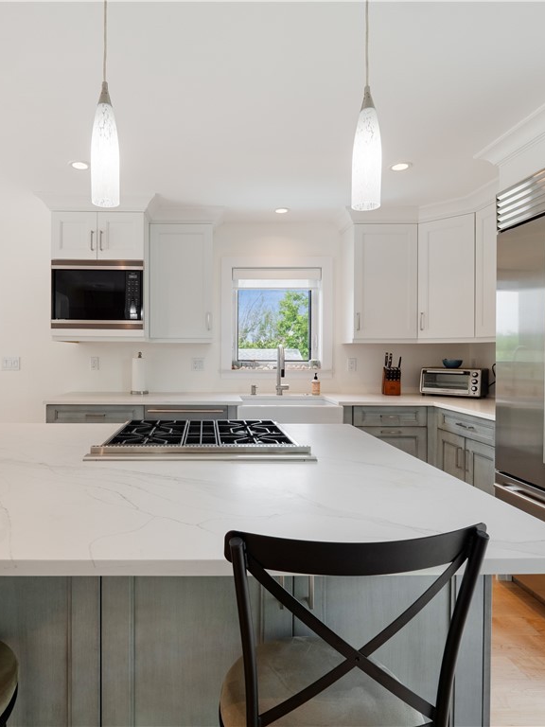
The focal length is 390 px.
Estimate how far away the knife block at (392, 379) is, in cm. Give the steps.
Opposite edges: (391, 366), (391, 396)
Real size ≈ 25.5 cm
Size in the image = 396 - 366 = 30 px
Distance = focal length * real size / size in the image = 390 * 25.5 / 30 = 331.5 cm
